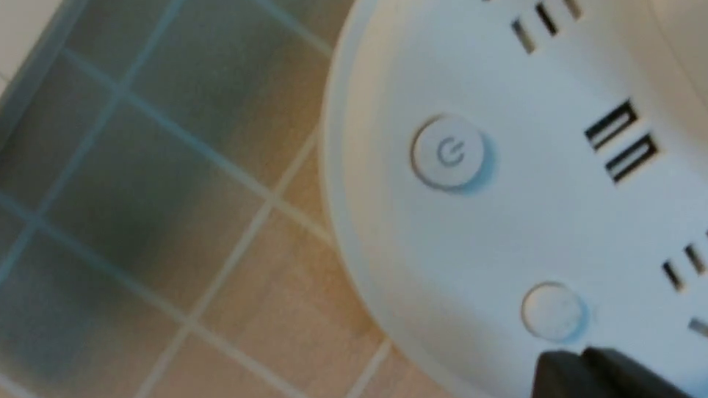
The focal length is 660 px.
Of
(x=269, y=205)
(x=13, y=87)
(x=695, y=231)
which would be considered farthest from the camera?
(x=269, y=205)

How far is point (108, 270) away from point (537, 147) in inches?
4.38

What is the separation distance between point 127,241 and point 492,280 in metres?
0.093

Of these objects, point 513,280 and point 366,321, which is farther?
point 366,321

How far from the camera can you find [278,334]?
177 millimetres

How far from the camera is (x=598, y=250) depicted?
0.153 meters

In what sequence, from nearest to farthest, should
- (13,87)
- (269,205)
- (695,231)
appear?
(13,87) < (695,231) < (269,205)

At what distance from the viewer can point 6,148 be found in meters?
0.168

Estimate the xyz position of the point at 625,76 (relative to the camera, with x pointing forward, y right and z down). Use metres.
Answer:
(0.153, 0.060, -0.027)

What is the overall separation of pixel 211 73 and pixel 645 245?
0.113 m

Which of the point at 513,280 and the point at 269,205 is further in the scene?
the point at 269,205

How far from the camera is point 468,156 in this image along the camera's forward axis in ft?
0.485

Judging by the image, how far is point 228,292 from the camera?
175mm

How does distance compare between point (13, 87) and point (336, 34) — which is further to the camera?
point (336, 34)

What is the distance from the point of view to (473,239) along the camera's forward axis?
0.150 m

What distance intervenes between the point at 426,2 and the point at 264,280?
8.1cm

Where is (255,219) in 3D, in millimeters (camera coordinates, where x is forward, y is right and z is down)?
(175, -26, 5)

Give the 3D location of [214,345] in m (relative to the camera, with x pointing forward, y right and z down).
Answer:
(0.175, -0.037, 0.039)

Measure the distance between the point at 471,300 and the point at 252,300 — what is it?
2.33 inches

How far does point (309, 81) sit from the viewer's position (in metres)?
0.176

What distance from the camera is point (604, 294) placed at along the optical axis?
0.154m

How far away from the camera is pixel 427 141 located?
147 millimetres

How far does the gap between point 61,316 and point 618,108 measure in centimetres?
14.6
